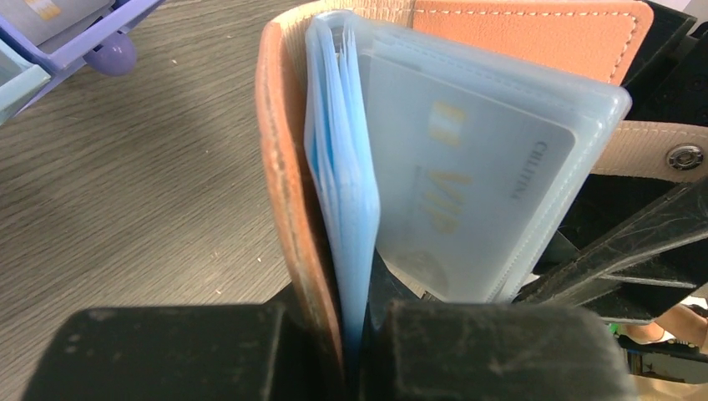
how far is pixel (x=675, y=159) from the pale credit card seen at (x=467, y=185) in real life It's about 8.7 cm.
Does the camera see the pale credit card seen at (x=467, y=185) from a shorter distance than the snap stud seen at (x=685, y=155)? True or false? True.
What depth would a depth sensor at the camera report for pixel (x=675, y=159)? Approximately 12.4 cm.
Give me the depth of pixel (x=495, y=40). I'd say 12.0 cm.
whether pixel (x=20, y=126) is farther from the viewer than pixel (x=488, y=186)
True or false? True.
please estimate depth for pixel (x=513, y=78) 7.6 cm, roughly.
